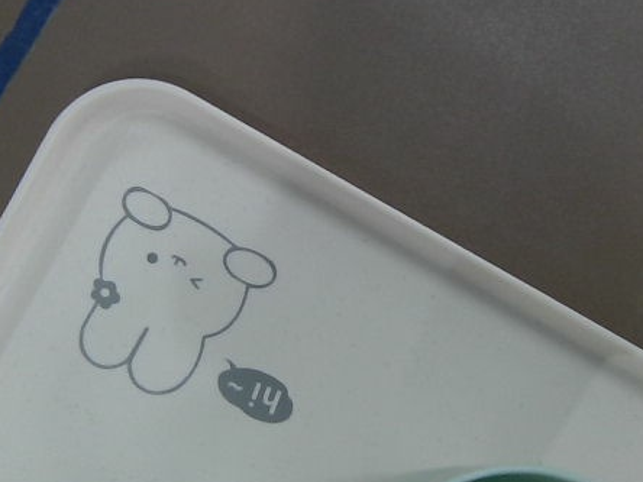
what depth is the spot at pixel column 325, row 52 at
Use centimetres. Its depth is about 23.3 cm.
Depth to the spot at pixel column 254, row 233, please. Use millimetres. Around 230 mm.
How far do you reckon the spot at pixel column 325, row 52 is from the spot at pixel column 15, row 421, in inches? 6.6 in
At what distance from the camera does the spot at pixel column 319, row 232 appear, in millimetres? I'd say 231 mm.
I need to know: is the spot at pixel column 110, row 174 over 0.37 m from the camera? nope
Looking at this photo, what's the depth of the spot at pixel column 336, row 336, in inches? Its depth is about 9.1 in.
